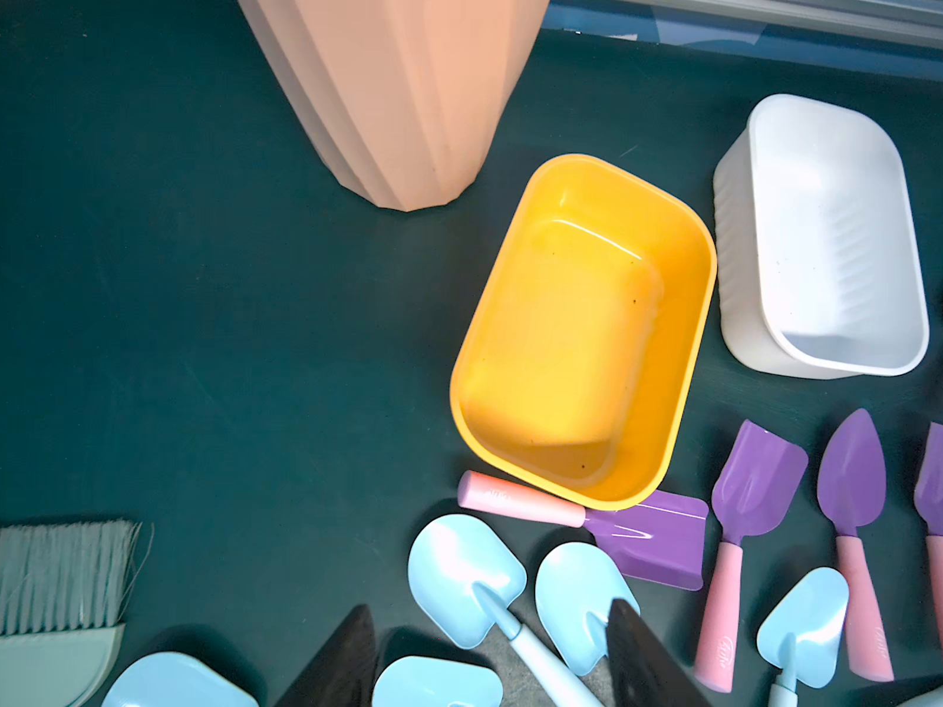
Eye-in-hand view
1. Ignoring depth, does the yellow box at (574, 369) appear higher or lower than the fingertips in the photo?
higher
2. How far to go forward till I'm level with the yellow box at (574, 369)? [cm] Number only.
24.2
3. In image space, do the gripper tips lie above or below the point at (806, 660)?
above
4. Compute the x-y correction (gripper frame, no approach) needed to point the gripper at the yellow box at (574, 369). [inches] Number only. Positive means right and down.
(2.8, 2.6)
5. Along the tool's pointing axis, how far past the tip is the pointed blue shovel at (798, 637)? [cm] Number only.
13.6
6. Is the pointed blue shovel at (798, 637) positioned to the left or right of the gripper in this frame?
right
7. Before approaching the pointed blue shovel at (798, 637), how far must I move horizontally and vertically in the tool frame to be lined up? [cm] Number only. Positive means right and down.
(25.4, 24.3)
